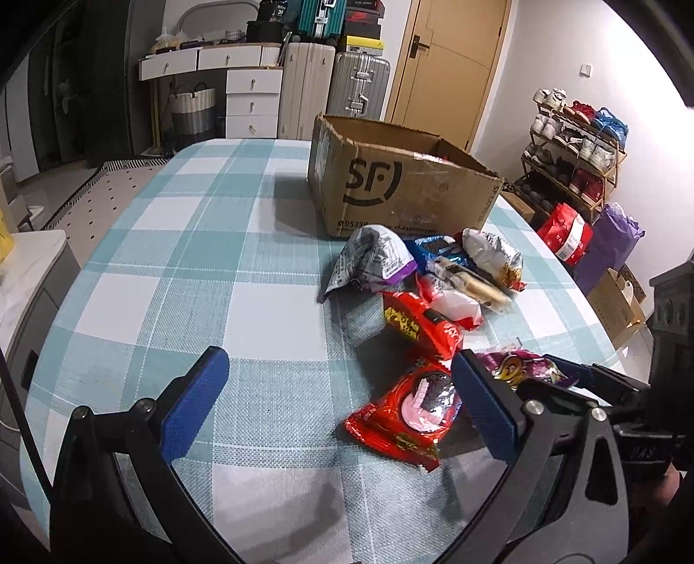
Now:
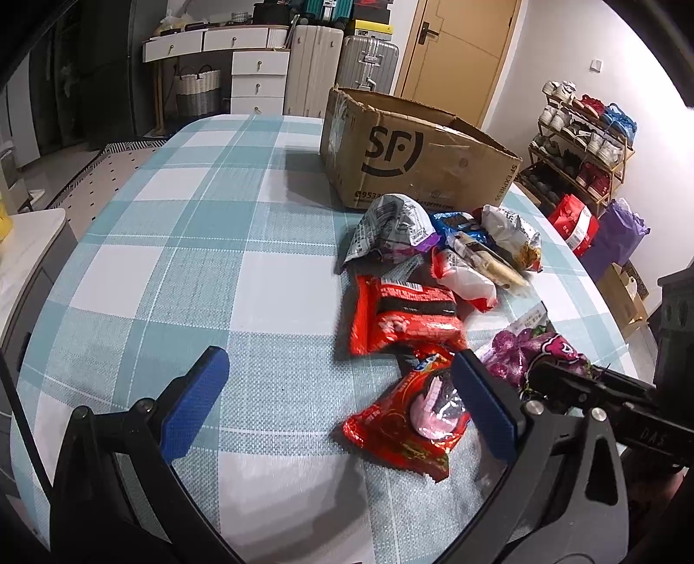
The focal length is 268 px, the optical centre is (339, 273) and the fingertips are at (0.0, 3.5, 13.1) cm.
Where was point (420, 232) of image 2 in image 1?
[394, 263]
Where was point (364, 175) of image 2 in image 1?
[345, 205]
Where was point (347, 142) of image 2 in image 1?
[329, 174]
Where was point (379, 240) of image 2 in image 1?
[357, 270]
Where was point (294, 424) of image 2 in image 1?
[279, 440]
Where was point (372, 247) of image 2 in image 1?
[352, 278]
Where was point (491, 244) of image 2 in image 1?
[472, 265]
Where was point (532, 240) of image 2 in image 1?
[512, 260]
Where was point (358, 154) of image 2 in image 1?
[339, 185]
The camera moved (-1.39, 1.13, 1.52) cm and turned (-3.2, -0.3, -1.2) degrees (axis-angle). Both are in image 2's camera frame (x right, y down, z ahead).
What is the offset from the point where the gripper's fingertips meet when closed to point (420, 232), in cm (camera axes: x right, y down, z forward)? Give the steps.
In image 1: (394, 263)
Lens distortion: too large to triangulate
Depth by eye: about 17.7 cm
Right of the camera: about 5.6 cm
Down from the camera: about -2.8 cm
From the fingertips = (right, down, depth) - fingertips = (5.6, -2.8, 17.7) - (0.0, 3.5, 13.1) = (5.6, -6.3, 4.6) cm
Between the fingers? no
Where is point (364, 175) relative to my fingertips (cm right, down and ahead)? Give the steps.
In image 1: (345, 205)
Lens distortion: small
With the camera's turn undone = (345, 205) rotated by (3.2, 0.3, 1.2) degrees = (348, 189)
Shift in x = 348 - 364 = -16 px
Pixels from centre = 348 - 339 = 9 px
Depth = (focal length * move right - pixels from centre * move ahead) / shift = (268 * (-1.39) - 9 * 1.52) / (-16) = (-372.52 - 13.68) / (-16) = -386.2 / (-16) = 24.1 cm
Right of the camera: about 2.4 cm
Down from the camera: about -9.4 cm
From the fingertips = (right, down, depth) - fingertips = (2.4, -9.4, 24.1) - (0.0, 3.5, 13.1) = (2.4, -12.9, 11.0) cm
Between the fingers? no
